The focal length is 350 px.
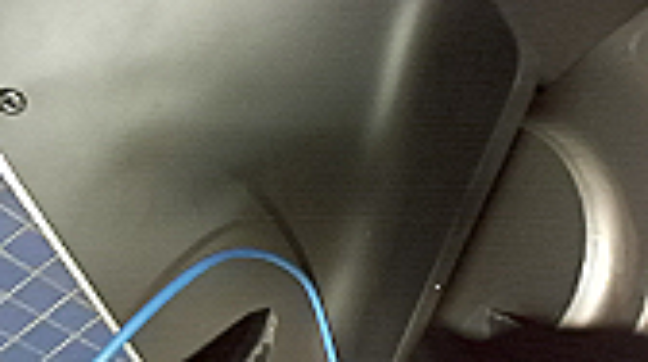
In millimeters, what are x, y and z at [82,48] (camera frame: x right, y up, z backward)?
(-84, 51, -122)

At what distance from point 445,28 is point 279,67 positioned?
0.235ft

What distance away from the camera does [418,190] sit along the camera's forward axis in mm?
154

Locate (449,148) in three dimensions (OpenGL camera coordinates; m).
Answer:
(0.054, 0.018, -0.144)

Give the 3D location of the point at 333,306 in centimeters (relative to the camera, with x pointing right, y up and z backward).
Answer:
(0.8, -6.0, -18.0)

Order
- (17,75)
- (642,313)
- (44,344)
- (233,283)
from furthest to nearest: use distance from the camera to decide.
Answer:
(44,344), (233,283), (17,75), (642,313)

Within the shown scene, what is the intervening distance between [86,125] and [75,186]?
0.024 meters

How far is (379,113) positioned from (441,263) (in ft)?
0.237

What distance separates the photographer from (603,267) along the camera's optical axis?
10.4cm

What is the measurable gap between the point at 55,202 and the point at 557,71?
0.197 metres

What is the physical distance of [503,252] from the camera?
0.136m

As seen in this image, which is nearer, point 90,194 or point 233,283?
point 90,194

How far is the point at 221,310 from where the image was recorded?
165 mm

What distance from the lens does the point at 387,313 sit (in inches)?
6.61

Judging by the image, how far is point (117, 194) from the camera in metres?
0.138

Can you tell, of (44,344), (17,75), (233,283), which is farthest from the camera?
(44,344)

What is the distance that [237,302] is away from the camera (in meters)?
0.167

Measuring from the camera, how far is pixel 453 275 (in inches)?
6.23

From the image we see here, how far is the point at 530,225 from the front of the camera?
126 millimetres

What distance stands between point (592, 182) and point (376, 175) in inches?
3.20

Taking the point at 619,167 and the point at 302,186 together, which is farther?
the point at 302,186
